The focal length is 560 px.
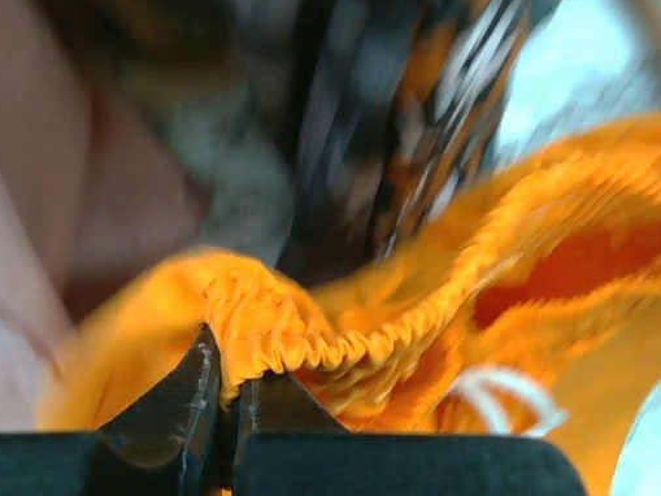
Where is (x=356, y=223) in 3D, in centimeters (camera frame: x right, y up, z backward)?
(1.3, 1.3, -30.1)

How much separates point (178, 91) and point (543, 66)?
320mm

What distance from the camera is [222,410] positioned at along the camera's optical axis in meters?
0.088

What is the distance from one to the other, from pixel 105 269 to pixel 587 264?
28.7 cm

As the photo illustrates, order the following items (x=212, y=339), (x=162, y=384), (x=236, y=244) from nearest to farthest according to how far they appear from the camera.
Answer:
(x=162, y=384) < (x=212, y=339) < (x=236, y=244)

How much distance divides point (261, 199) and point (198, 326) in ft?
0.946

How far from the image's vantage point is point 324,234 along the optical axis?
302 millimetres

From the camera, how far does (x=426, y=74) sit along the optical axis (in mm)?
218

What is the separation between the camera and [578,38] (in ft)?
1.756

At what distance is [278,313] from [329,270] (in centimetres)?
21.6

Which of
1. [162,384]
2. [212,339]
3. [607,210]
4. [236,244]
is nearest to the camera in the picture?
[162,384]

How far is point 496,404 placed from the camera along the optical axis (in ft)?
0.705

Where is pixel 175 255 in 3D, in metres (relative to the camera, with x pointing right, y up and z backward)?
(-0.108, -0.005, -0.382)

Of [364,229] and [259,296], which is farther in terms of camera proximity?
[364,229]

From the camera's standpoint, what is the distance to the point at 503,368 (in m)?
0.214

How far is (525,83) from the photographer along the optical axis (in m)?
0.506

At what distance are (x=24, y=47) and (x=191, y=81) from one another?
0.682 feet

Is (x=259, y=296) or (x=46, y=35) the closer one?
(x=259, y=296)

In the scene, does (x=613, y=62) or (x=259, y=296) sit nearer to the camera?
(x=259, y=296)

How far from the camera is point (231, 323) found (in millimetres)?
119

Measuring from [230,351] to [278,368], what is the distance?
0.042 feet

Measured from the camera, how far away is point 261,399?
0.294ft

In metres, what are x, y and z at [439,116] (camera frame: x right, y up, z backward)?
(0.045, 0.055, -0.244)
